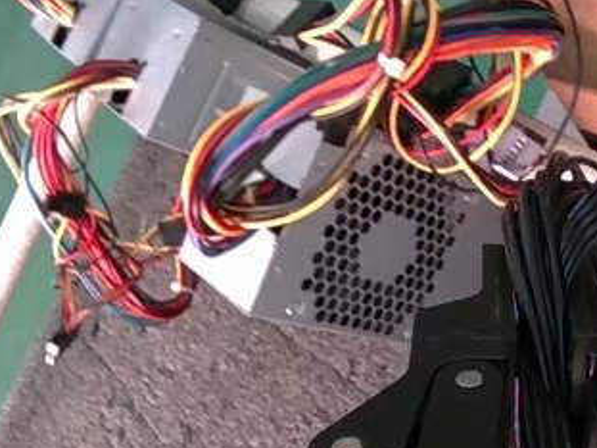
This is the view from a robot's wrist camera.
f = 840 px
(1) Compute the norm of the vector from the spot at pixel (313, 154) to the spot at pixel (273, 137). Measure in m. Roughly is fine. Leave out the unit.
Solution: 0.05
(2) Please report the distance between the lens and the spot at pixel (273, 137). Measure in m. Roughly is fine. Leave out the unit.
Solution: 0.27
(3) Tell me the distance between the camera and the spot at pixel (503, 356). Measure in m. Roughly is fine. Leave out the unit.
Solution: 0.13
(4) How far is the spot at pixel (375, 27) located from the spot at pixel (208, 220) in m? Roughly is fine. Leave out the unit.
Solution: 0.08
